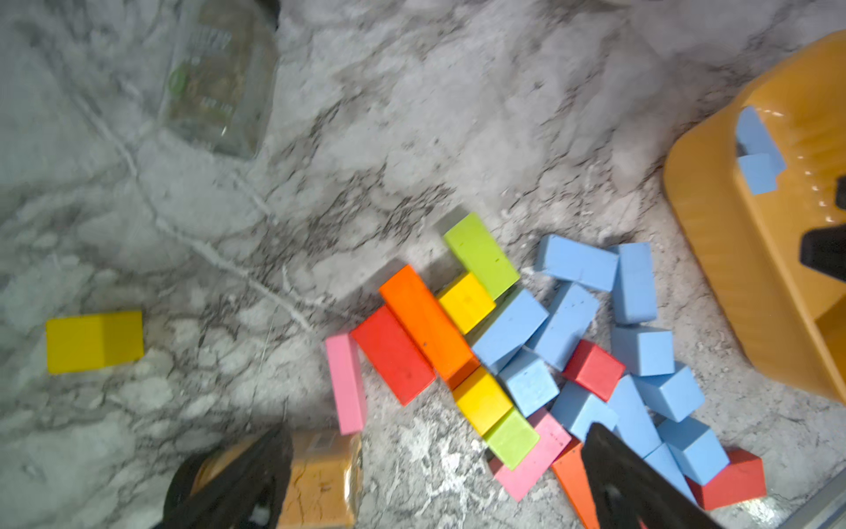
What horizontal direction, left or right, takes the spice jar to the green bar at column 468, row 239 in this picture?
right
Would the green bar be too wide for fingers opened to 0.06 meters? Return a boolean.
false
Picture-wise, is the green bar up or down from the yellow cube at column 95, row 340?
up
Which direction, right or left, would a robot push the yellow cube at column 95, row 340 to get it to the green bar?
right
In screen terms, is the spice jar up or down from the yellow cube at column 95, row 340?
up
